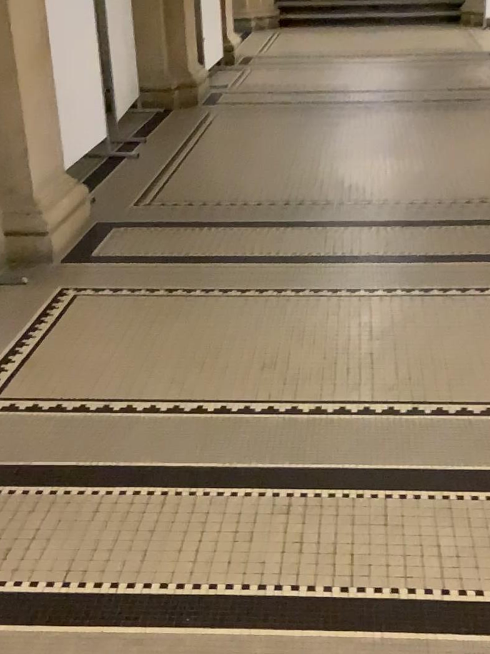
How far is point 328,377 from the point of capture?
11.7 feet

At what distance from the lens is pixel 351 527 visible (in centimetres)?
267

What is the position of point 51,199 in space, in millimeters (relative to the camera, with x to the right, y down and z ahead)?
(-948, -628, 4973)

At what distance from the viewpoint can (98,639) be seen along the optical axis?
2287 mm

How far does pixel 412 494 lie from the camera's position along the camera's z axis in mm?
2799

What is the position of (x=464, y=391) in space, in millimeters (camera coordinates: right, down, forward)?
(753, 221, 3398)

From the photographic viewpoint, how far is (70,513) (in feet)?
9.21

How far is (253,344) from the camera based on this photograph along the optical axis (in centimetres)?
390

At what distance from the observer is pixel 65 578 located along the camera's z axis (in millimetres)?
2512

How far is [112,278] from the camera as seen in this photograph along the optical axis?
469 centimetres

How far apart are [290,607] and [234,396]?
3.91ft

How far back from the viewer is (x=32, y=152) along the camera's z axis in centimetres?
482

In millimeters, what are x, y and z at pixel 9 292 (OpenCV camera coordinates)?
(-1064, -154, 4592)
